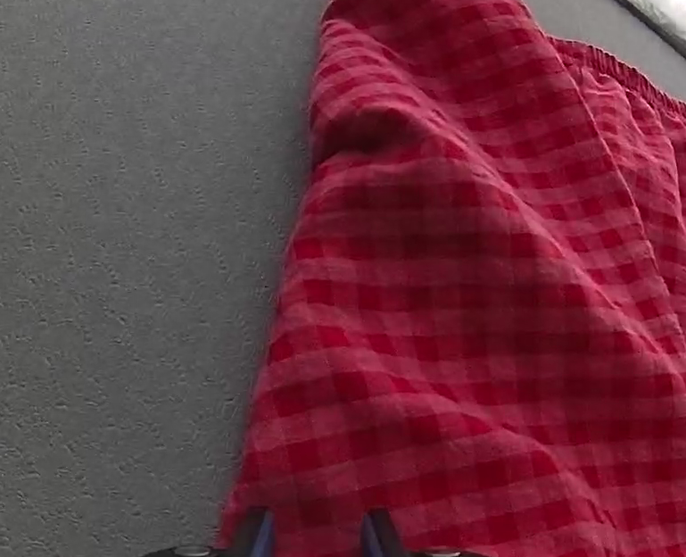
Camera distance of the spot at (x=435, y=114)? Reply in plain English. The spot at (x=435, y=114) sits about 230 mm away.
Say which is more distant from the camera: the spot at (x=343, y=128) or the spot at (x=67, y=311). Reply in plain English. The spot at (x=343, y=128), I'd say.
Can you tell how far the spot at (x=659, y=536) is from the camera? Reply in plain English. Depth: 180 mm.
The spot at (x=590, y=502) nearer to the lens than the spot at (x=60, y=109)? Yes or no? Yes.
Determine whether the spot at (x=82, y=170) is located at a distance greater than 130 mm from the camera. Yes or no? Yes.
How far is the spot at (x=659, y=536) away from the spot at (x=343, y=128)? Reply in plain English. roughly 163 mm
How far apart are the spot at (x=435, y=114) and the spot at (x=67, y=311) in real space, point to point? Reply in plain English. The distance is about 140 mm.
